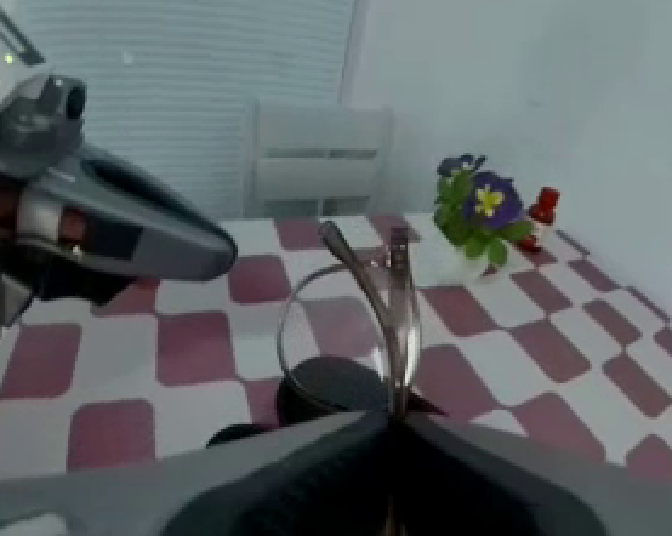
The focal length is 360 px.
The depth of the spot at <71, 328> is 30.7 centimeters.
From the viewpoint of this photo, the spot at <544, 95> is 59.2 centimeters away.
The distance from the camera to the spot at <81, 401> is 25.6 centimeters.
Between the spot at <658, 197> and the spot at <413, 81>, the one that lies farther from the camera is the spot at <413, 81>.
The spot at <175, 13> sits 62.1 centimeters from the camera.
